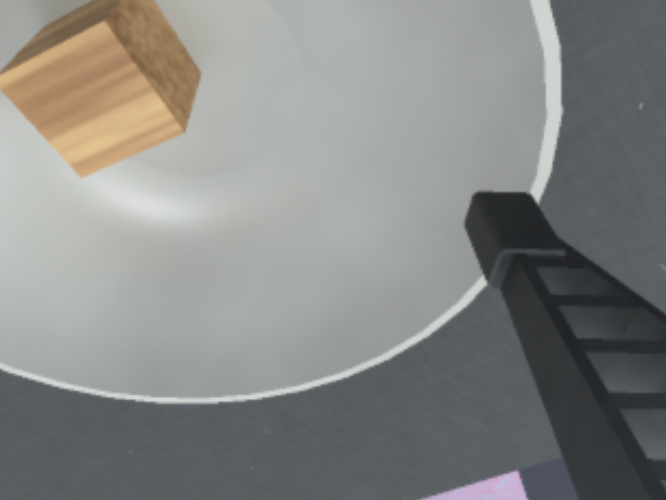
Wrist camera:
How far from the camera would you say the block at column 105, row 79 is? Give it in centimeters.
11.3cm
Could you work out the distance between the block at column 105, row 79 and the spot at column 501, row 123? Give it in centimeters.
9.5cm
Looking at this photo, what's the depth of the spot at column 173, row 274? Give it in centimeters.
18.9cm
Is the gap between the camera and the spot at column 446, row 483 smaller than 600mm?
yes
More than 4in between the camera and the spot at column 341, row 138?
yes
